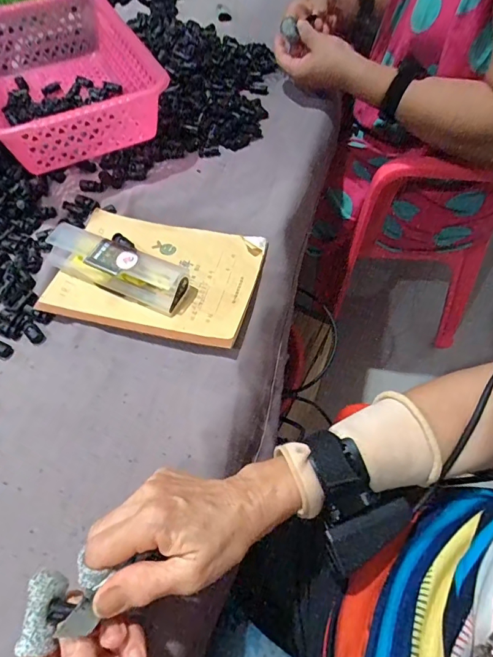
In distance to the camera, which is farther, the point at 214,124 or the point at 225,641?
the point at 214,124

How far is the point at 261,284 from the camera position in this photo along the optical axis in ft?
1.495

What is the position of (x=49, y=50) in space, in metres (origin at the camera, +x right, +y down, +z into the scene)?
(-0.292, -0.412, 0.624)

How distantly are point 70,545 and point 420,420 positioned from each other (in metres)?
0.279

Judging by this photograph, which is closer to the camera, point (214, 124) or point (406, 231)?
point (214, 124)

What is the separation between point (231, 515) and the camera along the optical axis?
0.279 m

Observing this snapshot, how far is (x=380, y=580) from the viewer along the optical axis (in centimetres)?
30.7

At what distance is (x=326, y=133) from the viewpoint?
62.1cm

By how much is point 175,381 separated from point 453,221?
21.76 inches

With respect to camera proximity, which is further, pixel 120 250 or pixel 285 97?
pixel 285 97

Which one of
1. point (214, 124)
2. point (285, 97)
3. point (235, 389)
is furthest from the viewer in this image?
point (285, 97)

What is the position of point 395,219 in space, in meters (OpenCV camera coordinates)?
(0.247, -0.181, 0.697)

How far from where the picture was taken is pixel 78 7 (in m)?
0.605

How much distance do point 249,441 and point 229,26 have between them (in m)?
0.736

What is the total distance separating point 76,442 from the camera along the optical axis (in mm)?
361

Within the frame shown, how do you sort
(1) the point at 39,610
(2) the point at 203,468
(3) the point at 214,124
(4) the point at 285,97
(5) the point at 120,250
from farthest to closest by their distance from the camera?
(4) the point at 285,97 → (3) the point at 214,124 → (5) the point at 120,250 → (2) the point at 203,468 → (1) the point at 39,610

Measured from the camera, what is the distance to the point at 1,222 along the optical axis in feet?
1.625

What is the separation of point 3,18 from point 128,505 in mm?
674

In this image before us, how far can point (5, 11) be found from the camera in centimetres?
57.8

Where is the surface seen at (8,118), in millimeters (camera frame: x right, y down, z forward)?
(-312, -275, 552)

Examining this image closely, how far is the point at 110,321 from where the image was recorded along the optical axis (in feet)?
1.362

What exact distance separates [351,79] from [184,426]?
0.525 m

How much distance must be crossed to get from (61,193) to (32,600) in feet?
1.418
